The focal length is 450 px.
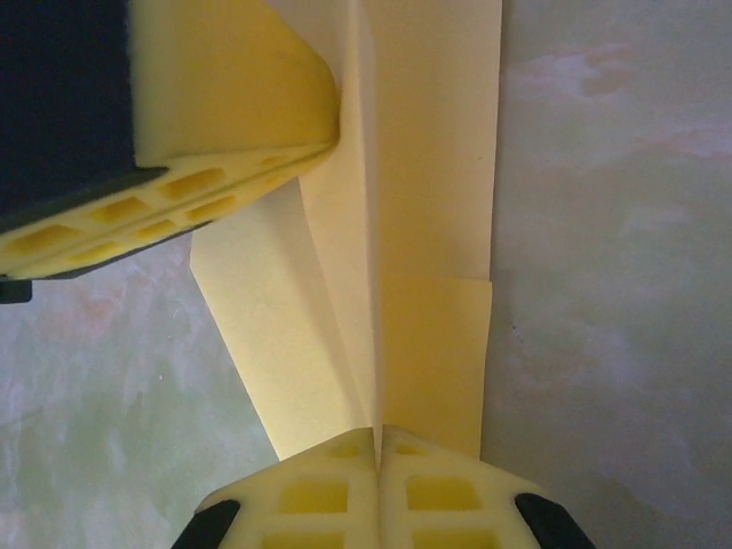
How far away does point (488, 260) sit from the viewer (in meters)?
0.089

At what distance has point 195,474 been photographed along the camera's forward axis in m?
0.135

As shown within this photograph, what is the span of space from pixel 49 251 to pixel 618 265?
93 millimetres

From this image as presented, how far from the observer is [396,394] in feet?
0.317

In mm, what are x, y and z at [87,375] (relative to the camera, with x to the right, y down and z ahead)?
(-117, 42, 183)

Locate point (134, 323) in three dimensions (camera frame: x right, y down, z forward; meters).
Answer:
(-0.088, 0.018, 0.166)

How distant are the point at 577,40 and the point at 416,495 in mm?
87

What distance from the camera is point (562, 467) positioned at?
0.077 metres

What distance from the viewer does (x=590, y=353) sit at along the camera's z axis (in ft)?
0.251

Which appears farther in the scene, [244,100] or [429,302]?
[429,302]

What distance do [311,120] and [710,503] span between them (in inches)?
3.40

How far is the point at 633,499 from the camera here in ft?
0.232

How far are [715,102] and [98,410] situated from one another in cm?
20.8

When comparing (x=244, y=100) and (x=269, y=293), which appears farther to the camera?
(x=269, y=293)

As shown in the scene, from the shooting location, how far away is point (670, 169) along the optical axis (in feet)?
0.239

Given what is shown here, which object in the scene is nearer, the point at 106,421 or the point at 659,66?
the point at 659,66

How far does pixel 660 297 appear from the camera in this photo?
72 mm

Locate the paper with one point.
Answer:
(429,230)
